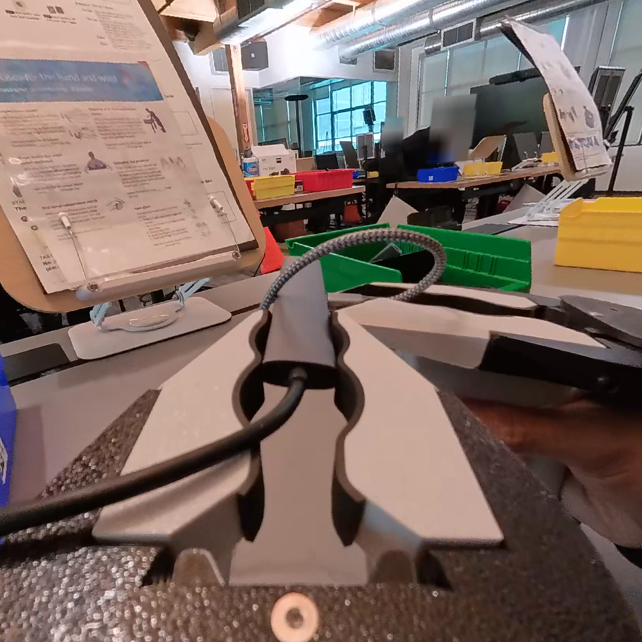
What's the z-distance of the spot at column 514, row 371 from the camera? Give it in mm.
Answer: Approximately 142 millimetres
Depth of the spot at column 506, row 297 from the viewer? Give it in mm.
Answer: Approximately 199 millimetres
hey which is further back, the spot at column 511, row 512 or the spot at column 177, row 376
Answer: The spot at column 177, row 376
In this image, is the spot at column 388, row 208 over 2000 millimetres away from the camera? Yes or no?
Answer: Yes
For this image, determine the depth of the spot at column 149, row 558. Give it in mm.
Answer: Approximately 55 millimetres
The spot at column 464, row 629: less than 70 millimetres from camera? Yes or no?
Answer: Yes
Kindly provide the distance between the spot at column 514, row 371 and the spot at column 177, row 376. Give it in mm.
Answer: Approximately 116 millimetres
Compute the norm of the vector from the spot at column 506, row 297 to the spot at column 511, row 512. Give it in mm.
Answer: Approximately 151 millimetres
